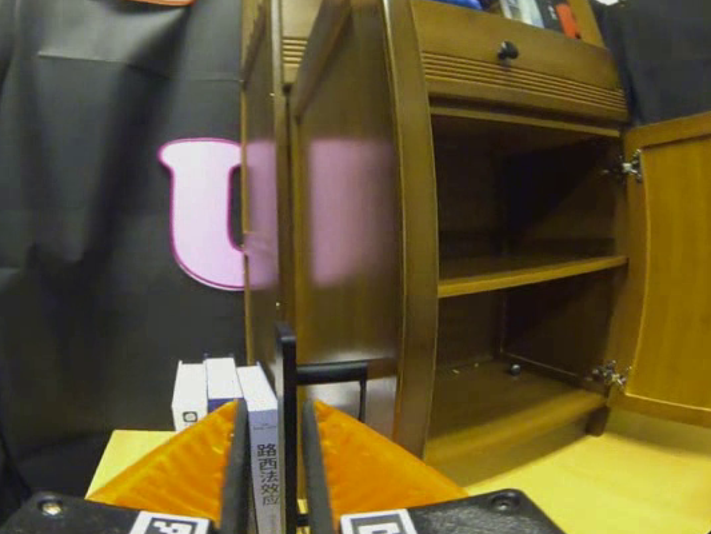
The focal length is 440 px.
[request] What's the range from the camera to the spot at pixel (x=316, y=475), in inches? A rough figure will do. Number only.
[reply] 4
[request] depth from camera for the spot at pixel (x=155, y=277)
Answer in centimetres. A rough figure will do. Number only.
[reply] 63
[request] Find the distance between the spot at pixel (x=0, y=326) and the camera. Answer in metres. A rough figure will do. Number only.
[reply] 0.40
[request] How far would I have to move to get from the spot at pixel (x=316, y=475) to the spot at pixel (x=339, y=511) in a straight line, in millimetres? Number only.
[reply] 18
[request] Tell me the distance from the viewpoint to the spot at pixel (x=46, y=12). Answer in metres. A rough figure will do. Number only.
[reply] 0.41
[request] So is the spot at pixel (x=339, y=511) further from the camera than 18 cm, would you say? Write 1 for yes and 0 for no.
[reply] 0
